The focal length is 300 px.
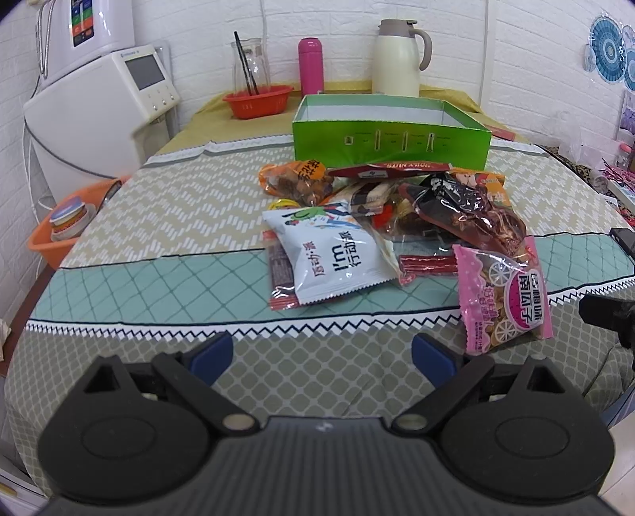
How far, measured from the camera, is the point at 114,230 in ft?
1.011

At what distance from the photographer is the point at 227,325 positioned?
0.665 ft

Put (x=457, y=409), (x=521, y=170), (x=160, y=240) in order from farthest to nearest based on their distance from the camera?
(x=521, y=170) > (x=160, y=240) > (x=457, y=409)

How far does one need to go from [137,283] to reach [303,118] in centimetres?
37.4

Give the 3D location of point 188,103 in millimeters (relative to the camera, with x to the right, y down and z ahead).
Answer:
(-419, -483, 725)

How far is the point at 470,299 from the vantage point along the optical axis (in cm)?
17.7

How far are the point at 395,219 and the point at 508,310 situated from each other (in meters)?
0.128

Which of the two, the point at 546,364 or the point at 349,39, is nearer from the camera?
the point at 546,364

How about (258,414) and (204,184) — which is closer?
(258,414)

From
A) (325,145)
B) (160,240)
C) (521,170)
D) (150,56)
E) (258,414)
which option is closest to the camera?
(258,414)

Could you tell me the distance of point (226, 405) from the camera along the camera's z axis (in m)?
0.065

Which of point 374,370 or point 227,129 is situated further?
point 227,129

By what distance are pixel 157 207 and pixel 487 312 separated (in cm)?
38.0

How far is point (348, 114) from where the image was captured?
516 millimetres

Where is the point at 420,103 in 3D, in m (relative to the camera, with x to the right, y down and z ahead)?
(0.181, -0.310, 0.492)

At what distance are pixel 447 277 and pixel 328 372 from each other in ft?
0.414

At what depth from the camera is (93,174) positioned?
596 mm

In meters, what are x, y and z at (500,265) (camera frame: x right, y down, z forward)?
(0.112, 0.001, 0.169)

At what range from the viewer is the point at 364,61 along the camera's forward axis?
2.267ft

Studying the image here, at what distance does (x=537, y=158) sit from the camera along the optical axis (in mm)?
463

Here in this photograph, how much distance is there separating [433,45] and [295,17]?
403 mm

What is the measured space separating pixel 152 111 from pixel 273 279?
63.1cm

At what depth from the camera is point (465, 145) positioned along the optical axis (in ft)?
1.152
